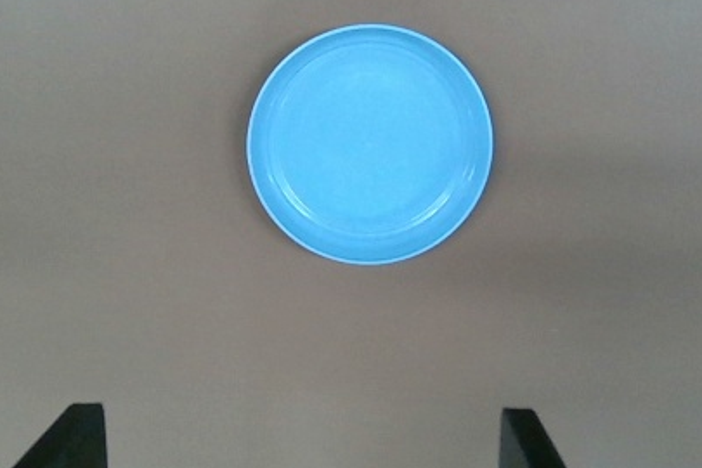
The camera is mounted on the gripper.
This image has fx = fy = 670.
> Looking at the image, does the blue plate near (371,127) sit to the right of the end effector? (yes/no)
yes
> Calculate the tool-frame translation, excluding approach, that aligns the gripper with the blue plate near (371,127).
2.9 cm right, then 5.5 cm up
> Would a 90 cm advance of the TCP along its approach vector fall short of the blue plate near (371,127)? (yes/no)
no
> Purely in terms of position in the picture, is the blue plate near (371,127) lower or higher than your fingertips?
higher
